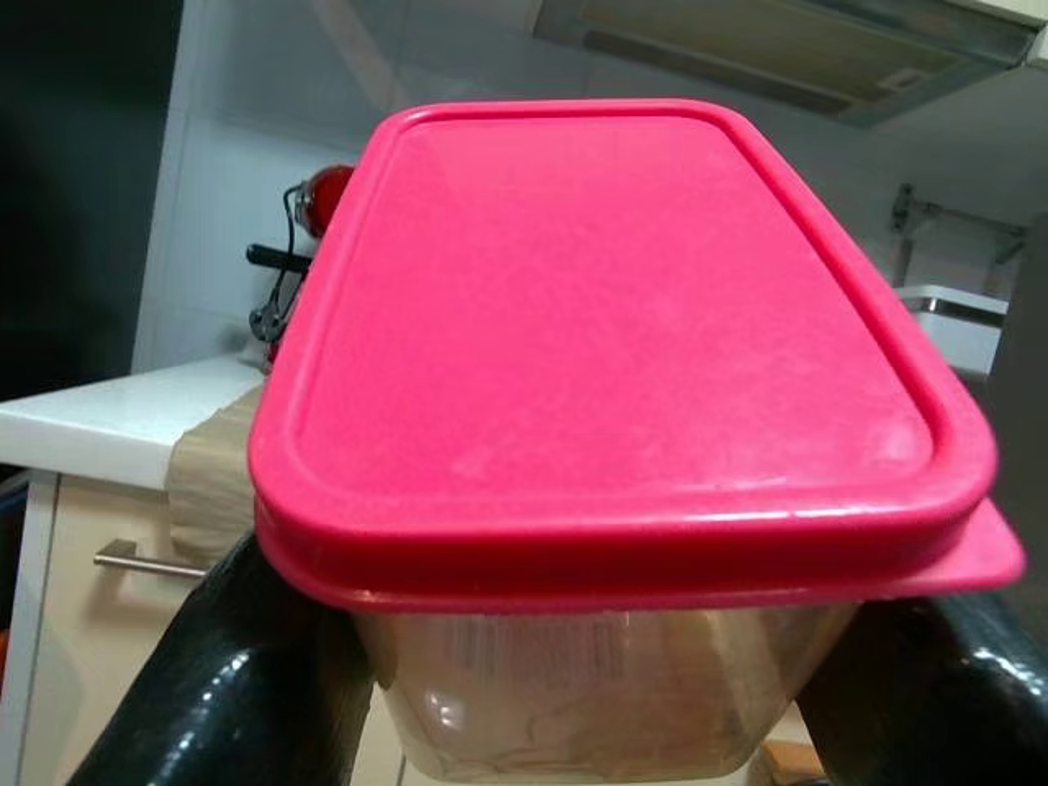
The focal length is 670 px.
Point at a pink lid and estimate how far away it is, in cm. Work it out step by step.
Pixel: (623, 328)
Endpoints: (278, 364), (931, 345)
Size in pixels = sqrt((931 - 278)^2 + (364 - 345)^2) = 653 px
Real size ≈ 5.9 cm
Distance from the camera = focal length * real size / size in pixels = 670 * 5.9 / 653 = 6.1 cm
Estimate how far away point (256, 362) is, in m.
0.862
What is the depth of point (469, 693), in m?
0.071
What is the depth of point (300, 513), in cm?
5.0
